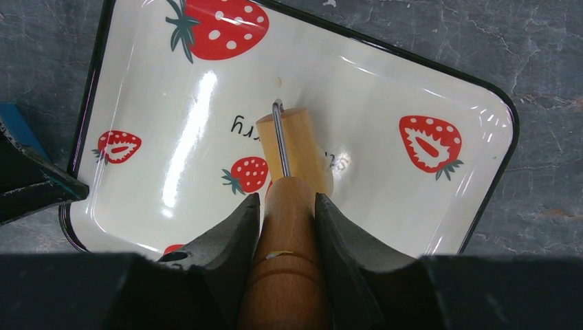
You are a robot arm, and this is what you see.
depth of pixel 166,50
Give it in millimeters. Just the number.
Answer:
253
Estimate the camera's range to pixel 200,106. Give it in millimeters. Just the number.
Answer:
261
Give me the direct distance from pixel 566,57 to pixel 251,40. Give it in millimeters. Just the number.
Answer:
264
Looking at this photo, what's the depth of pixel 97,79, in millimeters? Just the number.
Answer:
261
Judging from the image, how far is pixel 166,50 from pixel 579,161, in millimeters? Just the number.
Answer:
375
